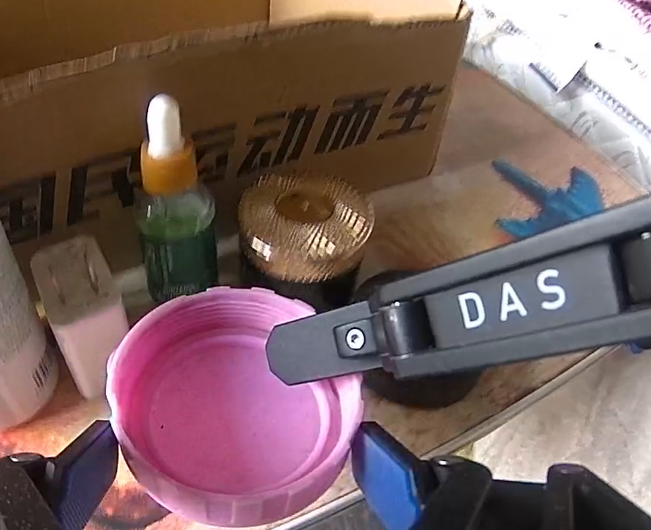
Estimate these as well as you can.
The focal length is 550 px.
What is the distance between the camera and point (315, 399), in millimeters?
154
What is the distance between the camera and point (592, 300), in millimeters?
73
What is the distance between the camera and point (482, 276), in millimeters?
87
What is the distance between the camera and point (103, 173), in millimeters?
213
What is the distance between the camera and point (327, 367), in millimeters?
126
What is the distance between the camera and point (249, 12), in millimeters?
428
